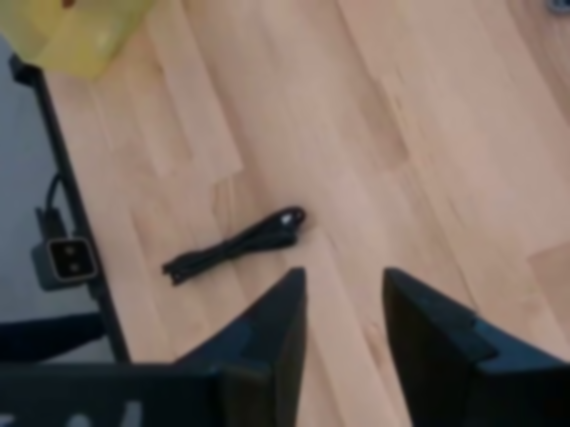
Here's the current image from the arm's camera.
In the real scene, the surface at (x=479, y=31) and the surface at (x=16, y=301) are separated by 1.945 m, point to point.
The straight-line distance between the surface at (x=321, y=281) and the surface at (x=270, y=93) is 0.179 m.
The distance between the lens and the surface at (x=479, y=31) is 0.292 m.
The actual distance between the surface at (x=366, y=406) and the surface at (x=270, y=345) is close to 0.294 m.
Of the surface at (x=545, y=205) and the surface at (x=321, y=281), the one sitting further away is the surface at (x=321, y=281).
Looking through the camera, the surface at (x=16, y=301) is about 1.669 m away.
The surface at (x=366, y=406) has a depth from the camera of 0.312 m.
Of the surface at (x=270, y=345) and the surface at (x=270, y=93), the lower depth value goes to the surface at (x=270, y=345).
